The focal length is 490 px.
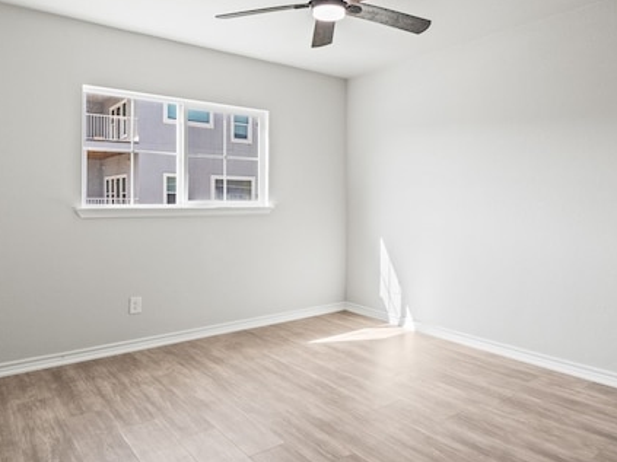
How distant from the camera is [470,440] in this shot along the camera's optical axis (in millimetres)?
2356

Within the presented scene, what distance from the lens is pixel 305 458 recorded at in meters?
2.28

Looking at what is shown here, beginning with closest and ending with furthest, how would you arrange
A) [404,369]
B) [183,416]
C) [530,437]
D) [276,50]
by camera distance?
[530,437], [183,416], [404,369], [276,50]

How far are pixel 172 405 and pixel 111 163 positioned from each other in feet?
6.40

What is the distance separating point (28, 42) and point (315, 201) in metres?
2.62

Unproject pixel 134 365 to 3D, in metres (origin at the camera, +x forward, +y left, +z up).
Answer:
(3.64, 1.20, -0.93)

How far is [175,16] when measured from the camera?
11.3ft

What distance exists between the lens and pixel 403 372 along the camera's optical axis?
3321mm

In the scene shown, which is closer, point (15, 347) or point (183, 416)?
point (183, 416)

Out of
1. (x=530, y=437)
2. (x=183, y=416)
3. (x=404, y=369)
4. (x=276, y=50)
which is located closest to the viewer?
(x=530, y=437)

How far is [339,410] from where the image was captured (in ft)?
9.11

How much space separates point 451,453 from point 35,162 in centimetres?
317

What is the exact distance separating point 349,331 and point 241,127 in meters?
2.09

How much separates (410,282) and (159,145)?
243 centimetres

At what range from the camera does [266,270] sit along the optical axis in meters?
4.62

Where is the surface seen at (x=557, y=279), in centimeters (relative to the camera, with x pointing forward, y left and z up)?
(321, -172, -33)

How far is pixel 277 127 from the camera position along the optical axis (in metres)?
4.61

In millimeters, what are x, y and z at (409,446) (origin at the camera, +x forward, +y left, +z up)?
(2338, -486, -1026)

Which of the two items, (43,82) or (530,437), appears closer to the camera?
(530,437)

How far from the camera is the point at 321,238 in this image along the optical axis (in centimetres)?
496

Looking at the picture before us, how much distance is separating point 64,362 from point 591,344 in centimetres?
358

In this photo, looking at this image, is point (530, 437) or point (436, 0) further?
point (436, 0)

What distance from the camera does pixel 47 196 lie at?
3.56 m
